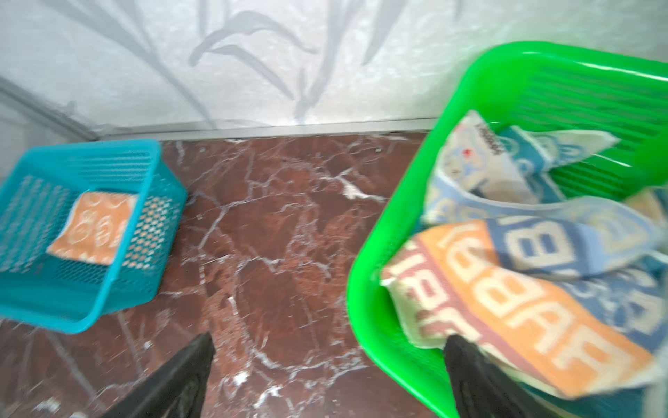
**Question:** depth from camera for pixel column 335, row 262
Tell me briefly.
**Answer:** The estimated depth of pixel column 335, row 262 from the camera is 34.4 centimetres.

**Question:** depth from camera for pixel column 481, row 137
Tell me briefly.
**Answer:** The estimated depth of pixel column 481, row 137 from the camera is 28.3 centimetres.

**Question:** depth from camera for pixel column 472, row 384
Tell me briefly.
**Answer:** The estimated depth of pixel column 472, row 384 from the camera is 7.7 centimetres.

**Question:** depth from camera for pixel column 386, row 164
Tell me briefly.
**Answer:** The estimated depth of pixel column 386, row 164 from the camera is 37.6 centimetres.

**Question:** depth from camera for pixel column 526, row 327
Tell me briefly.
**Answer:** The estimated depth of pixel column 526, row 327 from the camera is 19.7 centimetres.

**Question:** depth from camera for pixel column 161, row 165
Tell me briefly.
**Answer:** The estimated depth of pixel column 161, row 165 from the camera is 37.8 centimetres.

